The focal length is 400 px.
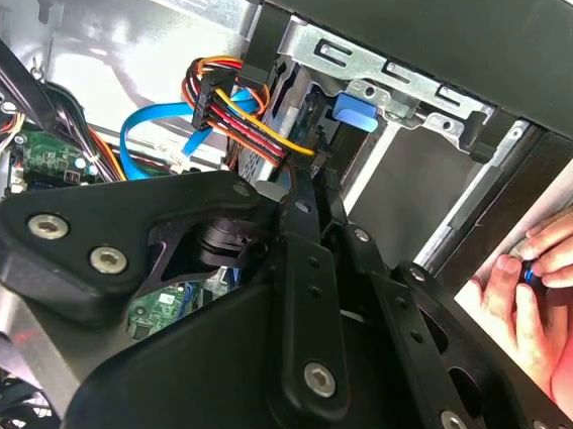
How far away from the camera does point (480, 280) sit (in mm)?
439

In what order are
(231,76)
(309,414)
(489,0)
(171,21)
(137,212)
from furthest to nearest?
(171,21), (231,76), (489,0), (137,212), (309,414)

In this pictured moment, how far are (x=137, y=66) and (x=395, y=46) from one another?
21.6 centimetres

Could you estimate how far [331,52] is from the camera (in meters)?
0.127

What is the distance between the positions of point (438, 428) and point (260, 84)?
4.16 inches

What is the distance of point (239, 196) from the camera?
0.378 ft

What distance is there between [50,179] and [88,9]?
0.418 feet

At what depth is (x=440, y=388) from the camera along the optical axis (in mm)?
75

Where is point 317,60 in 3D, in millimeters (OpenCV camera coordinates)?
(10, -50, 128)

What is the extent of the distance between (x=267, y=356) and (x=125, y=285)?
0.028 meters

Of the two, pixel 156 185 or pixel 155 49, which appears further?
pixel 155 49

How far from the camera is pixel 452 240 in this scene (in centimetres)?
17.6

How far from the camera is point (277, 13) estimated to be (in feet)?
0.389

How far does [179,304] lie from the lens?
39.1cm

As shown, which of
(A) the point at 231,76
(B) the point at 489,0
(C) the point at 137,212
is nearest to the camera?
(C) the point at 137,212

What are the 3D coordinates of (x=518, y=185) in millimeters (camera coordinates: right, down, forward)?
(93, -12, 160)

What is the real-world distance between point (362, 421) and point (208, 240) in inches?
2.45

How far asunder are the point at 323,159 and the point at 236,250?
62mm

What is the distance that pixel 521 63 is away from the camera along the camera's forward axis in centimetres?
13.2

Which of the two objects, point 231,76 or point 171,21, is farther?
point 171,21

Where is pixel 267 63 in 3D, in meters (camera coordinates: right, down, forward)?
(-0.006, -0.048, 0.126)

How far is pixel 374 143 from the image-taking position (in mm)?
164
